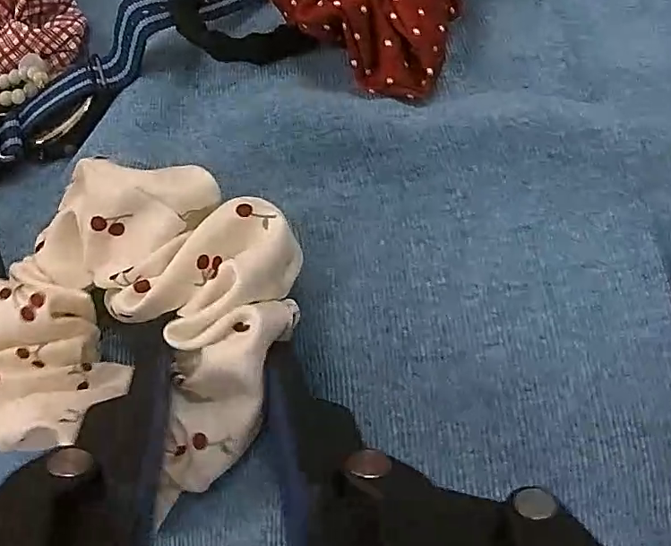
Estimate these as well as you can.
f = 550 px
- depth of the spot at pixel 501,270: 12.7 centimeters
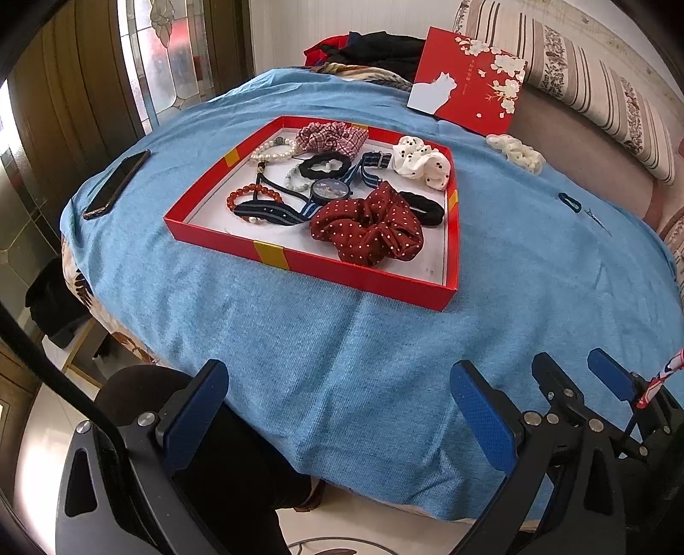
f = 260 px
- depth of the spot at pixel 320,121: 33.9 centimeters
